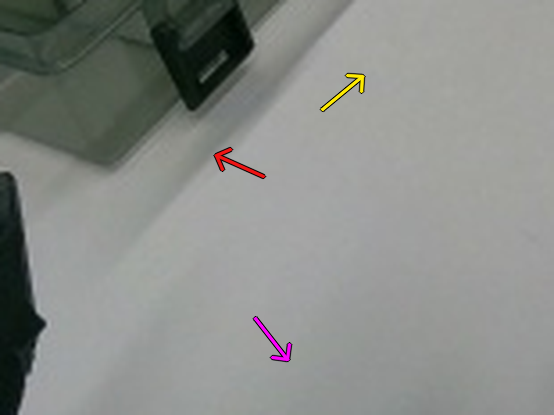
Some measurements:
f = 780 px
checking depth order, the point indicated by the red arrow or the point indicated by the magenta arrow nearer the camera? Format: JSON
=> {"answer": "point indicated by the magenta arrow"}
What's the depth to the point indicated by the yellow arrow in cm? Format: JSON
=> {"answer_cm": 20.6}
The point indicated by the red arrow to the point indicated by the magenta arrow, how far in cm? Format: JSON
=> {"answer_cm": 6.6}
